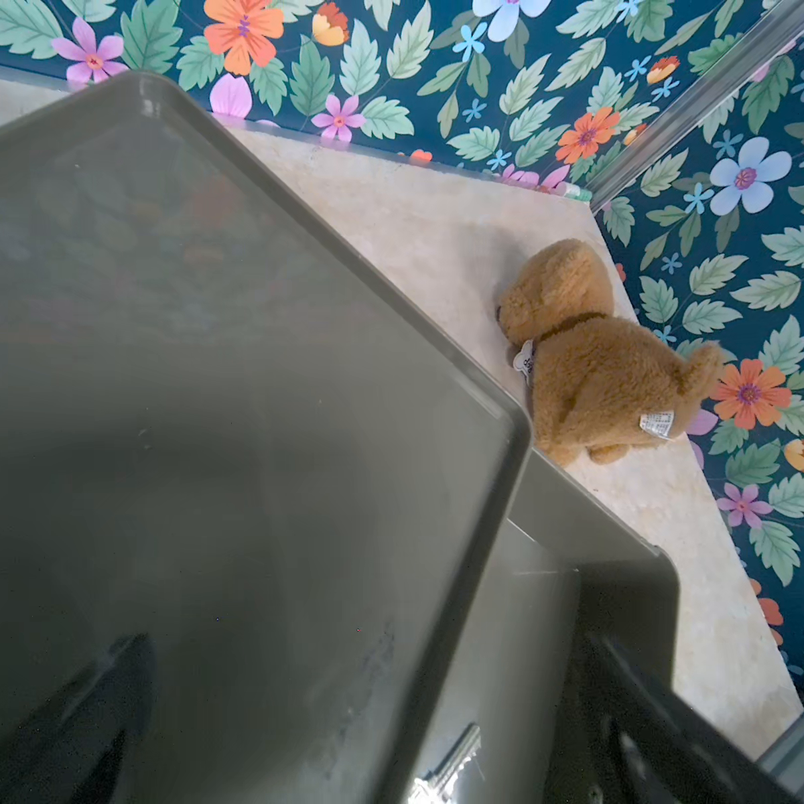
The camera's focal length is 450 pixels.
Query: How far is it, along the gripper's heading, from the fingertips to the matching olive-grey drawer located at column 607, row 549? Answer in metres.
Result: I'd say 0.112 m.
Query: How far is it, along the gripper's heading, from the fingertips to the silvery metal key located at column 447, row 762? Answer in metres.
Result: I'd say 0.043 m.
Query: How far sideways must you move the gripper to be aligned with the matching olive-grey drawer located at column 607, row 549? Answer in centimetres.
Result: 12.1 cm right, roughly.
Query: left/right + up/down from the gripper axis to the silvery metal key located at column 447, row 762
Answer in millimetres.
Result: It's 32 mm right and 126 mm down in the gripper's frame.
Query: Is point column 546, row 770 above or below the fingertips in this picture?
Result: In the picture, point column 546, row 770 is below the fingertips.
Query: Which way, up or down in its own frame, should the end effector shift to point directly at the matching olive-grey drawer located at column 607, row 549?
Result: Move down.
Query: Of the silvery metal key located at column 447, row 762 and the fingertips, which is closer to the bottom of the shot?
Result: The silvery metal key located at column 447, row 762 is nearer the bottom of the shot than the fingertips.
